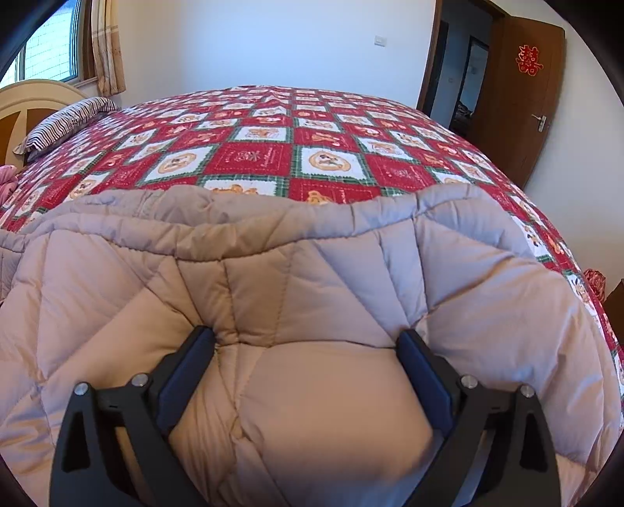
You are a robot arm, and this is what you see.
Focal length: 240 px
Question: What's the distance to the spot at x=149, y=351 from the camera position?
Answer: Along the camera's viewing axis, the spot at x=149, y=351 is 8.2 centimetres out.

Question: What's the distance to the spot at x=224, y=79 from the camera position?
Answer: Along the camera's viewing axis, the spot at x=224, y=79 is 135.4 centimetres out.

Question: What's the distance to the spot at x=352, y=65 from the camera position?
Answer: Along the camera's viewing axis, the spot at x=352, y=65 is 135.0 centimetres out.

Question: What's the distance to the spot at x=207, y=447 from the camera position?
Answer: Along the camera's viewing axis, the spot at x=207, y=447 is 6.2 centimetres out.

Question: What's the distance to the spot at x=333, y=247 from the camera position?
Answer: Along the camera's viewing axis, the spot at x=333, y=247 is 10.2 centimetres out.

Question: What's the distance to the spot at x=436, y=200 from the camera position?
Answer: Along the camera's viewing axis, the spot at x=436, y=200 is 11.8 centimetres out.

